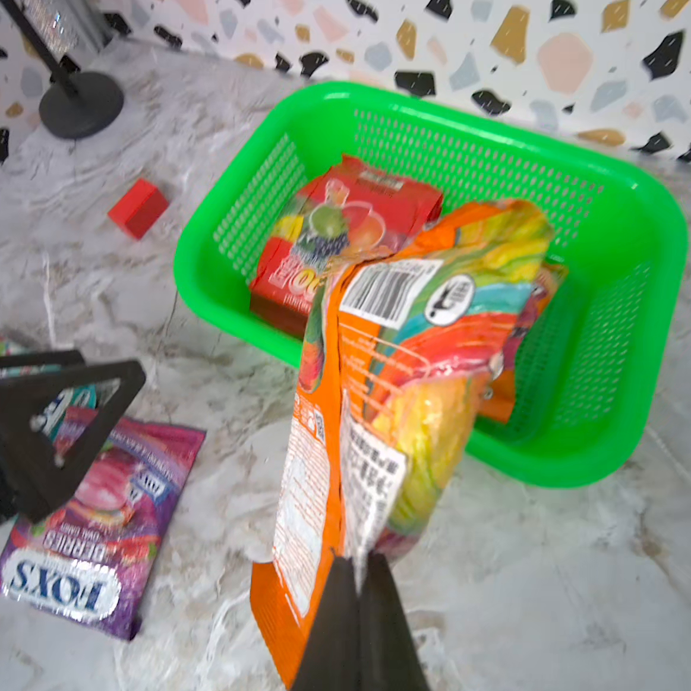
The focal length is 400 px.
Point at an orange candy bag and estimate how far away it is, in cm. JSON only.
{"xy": [411, 325], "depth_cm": 9.1}
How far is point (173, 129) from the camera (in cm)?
54.4
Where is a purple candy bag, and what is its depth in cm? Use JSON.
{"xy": [74, 565], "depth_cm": 32.4}
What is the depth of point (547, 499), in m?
0.34
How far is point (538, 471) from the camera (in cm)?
25.4
